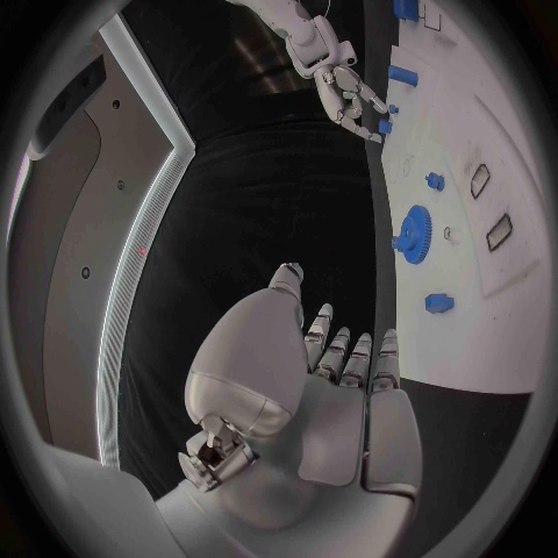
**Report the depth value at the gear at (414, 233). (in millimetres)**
The camera is 125 millimetres from the gear at (414, 233).

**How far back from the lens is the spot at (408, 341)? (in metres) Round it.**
Close to 0.14 metres.

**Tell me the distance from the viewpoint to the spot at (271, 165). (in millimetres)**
Roughly 791 millimetres.

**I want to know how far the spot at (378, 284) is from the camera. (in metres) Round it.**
0.29 metres from the camera.

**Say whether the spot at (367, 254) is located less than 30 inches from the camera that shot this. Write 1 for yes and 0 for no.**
1

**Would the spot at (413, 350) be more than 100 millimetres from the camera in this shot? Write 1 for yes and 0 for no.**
1

